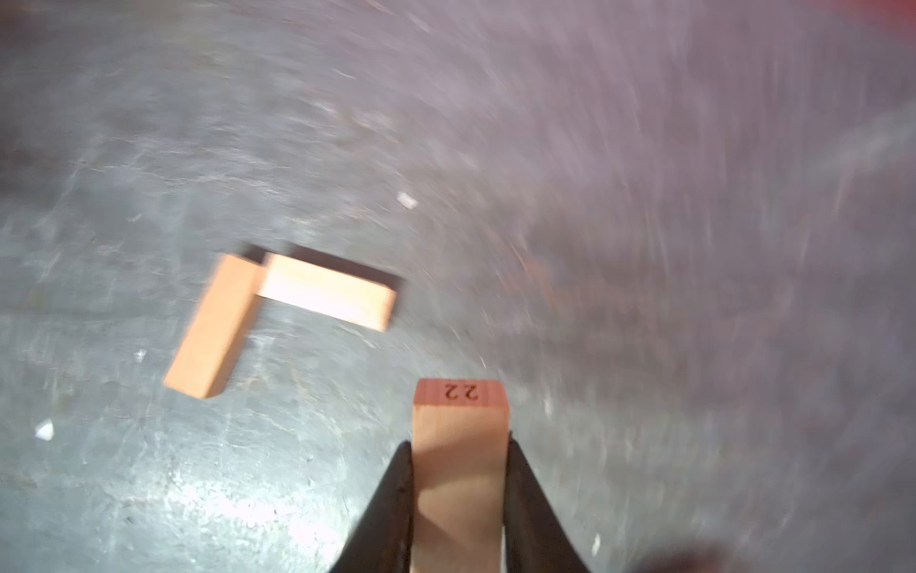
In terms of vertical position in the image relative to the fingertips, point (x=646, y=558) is further down.
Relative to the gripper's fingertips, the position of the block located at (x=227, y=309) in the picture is higher.
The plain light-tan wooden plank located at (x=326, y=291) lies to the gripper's left.
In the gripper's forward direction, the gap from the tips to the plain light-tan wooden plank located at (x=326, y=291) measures 4.2 inches.
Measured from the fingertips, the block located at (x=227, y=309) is 6.5 inches away.
